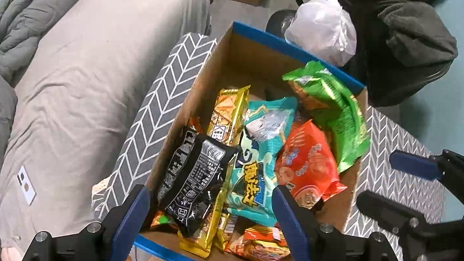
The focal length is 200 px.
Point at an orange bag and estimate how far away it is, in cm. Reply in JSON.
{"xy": [305, 168], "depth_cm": 19.5}
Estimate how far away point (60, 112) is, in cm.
57.6
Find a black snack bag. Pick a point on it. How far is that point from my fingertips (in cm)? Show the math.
Where the fingertips would meet: at (208, 186), depth ≈ 13.1 cm
Black snack bag: at (195, 175), depth ≈ 19.8 cm
Forward = object depth - fingertip depth = 19.8 - 13.1 = 6.7 cm
Right of the fingertips ≈ -1.4 cm
Down from the fingertips ≈ 0.7 cm
Distance = √(forward² + right² + down²) = √(6.7² + (-1.4)² + 0.7²) = 6.9 cm
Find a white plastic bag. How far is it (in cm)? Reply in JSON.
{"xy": [321, 28], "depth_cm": 48.2}
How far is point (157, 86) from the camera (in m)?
0.329
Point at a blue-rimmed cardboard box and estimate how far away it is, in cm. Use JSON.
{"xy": [247, 56], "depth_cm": 29.5}
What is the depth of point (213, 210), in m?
0.204
